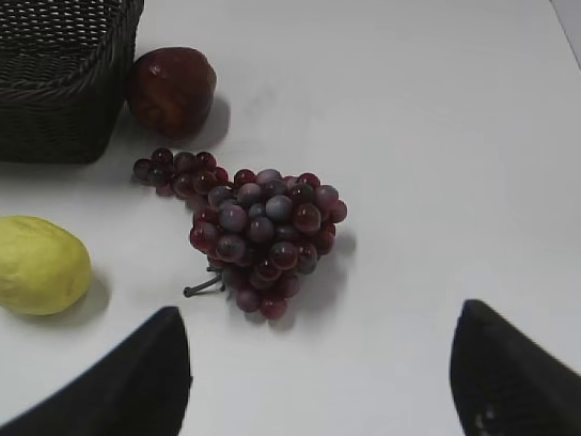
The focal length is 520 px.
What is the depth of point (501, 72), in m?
0.534
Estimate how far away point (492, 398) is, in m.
0.100
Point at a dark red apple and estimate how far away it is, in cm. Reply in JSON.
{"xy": [172, 89], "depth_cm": 42.5}
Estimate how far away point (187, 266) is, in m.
0.390
